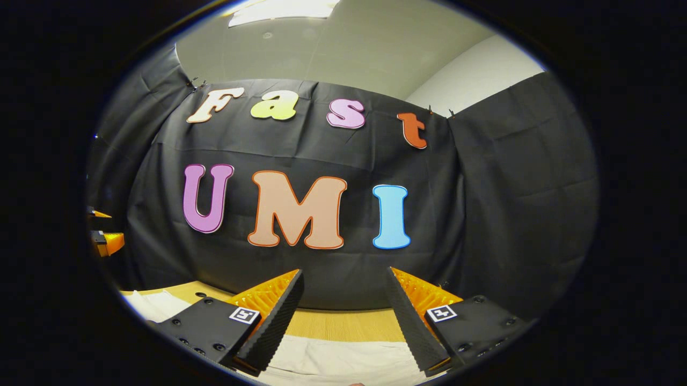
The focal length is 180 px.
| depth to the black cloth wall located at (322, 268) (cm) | 55.1 |
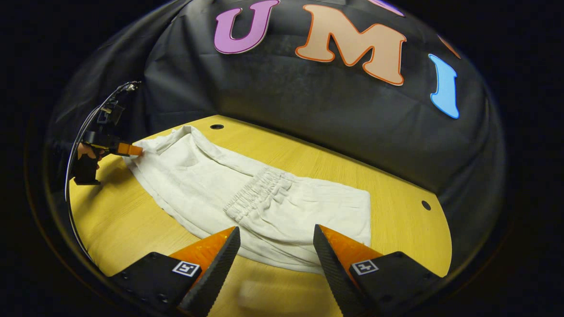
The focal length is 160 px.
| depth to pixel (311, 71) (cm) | 40.4 |
